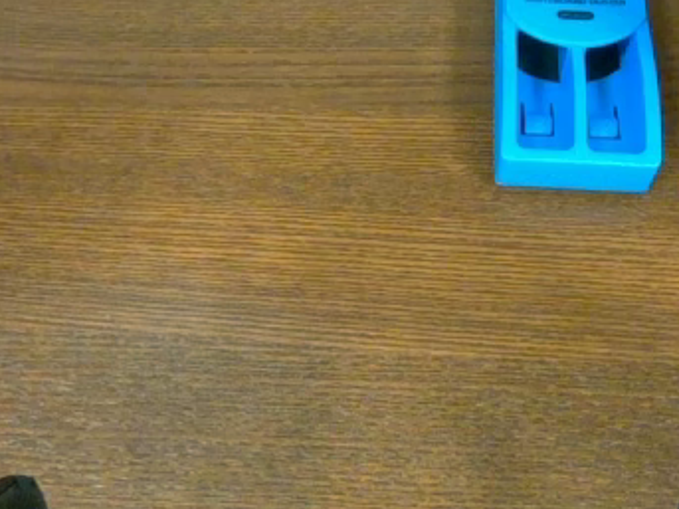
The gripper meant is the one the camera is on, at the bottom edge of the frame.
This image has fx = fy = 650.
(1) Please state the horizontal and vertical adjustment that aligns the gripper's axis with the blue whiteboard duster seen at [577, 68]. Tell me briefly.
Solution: 72 millimetres right and 40 millimetres up should do it.
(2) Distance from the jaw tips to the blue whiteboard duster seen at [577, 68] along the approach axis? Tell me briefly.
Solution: Around 161 millimetres forward.
